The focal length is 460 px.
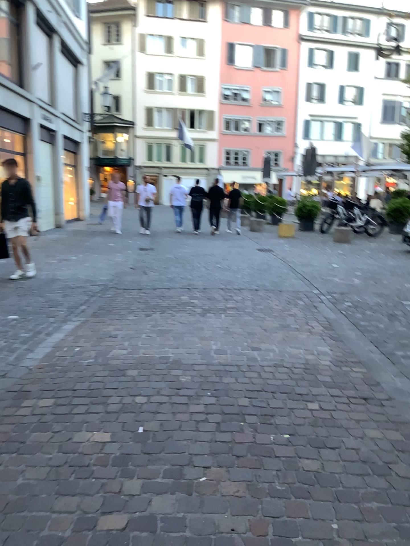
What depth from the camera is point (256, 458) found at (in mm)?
2230

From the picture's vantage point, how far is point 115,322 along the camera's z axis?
4.60 m

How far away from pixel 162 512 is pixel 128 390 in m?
1.22

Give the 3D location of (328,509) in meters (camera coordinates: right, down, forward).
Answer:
(0.51, 1.00, 1.88)

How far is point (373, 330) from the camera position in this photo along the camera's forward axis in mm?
4523

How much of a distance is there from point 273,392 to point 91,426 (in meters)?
1.16

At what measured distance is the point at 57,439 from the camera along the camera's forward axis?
2412 mm

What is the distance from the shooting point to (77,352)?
3779 millimetres

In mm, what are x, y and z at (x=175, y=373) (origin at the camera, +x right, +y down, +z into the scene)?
(-209, 767, 3293)

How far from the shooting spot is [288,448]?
7.63 ft

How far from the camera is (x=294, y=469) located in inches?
84.7

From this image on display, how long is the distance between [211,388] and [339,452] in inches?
38.3

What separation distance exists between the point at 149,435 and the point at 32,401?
36.7 inches

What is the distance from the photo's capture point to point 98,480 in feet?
6.74

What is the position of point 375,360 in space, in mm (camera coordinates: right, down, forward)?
(1385, 755, 3684)

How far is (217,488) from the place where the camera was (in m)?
2.00
